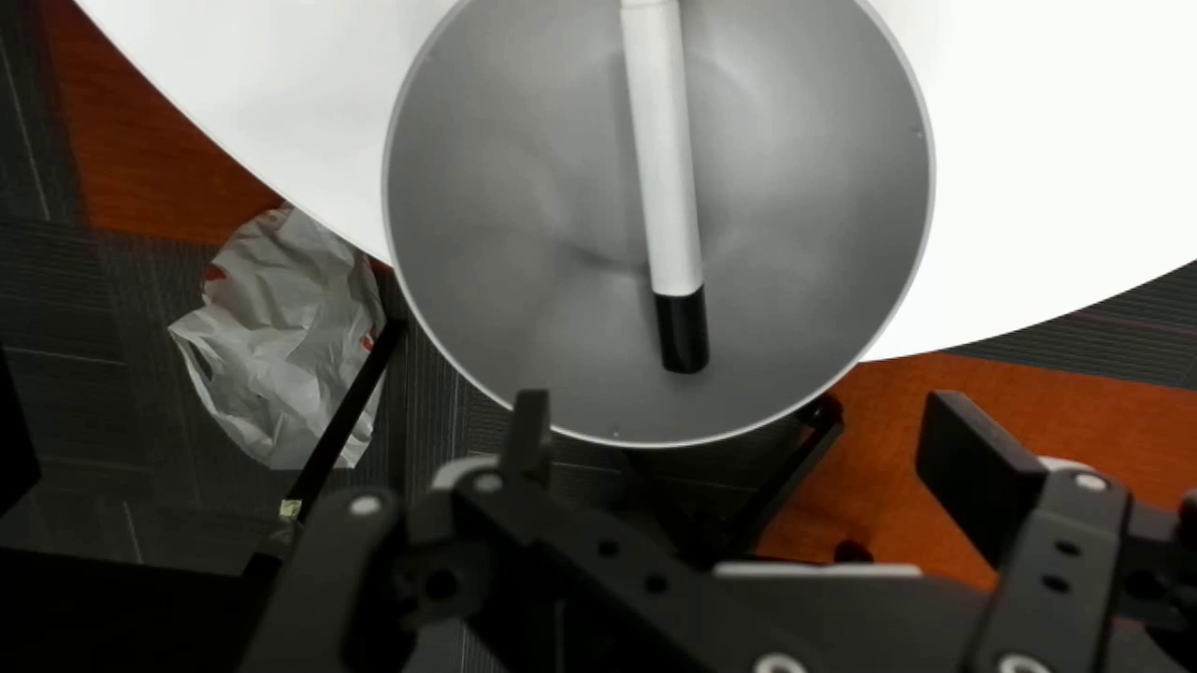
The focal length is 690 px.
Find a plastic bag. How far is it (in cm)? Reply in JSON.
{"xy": [289, 347], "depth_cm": 92.4}
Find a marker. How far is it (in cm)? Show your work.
Location: (666, 177)
Edge pixels: (641, 188), (694, 183)
Span in pixels = √((694 − 641)² + (188 − 183)²) = 53 px
Real span ≈ 1.9 cm
Depth = focal length × real span / span in pixels = 690 × 1.9 / 53 = 24.7 cm
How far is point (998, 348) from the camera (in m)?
1.23
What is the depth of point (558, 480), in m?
1.37
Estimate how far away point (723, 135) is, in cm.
26.8
